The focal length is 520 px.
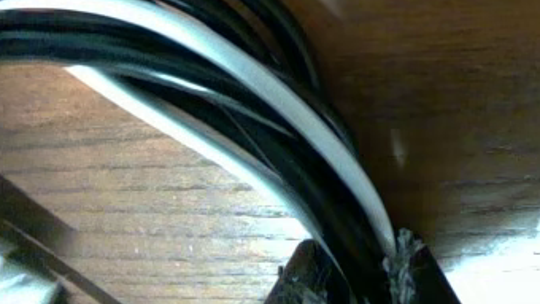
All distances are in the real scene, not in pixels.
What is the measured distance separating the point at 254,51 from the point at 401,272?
0.041 meters

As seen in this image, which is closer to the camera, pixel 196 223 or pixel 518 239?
pixel 518 239

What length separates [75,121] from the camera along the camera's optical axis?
0.360ft

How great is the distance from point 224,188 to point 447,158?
4.3cm

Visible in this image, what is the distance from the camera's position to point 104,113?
0.347 ft

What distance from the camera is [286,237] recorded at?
0.340 feet

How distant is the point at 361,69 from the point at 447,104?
0.048 ft

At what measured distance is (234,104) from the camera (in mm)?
85

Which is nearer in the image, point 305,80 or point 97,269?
point 305,80

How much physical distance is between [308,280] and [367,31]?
3.8 cm

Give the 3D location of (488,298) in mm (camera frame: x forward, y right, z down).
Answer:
(93, 40, 27)

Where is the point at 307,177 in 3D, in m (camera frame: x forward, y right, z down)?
(0.085, 0.006, 0.004)

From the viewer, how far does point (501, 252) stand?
0.087 meters

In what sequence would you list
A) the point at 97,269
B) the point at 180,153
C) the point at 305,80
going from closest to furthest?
the point at 305,80, the point at 180,153, the point at 97,269

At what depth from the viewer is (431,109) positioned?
0.079 m

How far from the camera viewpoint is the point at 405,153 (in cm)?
8.5

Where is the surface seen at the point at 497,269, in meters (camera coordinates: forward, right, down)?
(0.089, 0.041, 0.021)

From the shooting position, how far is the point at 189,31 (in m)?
0.083

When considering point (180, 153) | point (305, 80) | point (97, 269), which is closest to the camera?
point (305, 80)

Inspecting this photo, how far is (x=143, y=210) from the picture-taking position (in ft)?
0.378
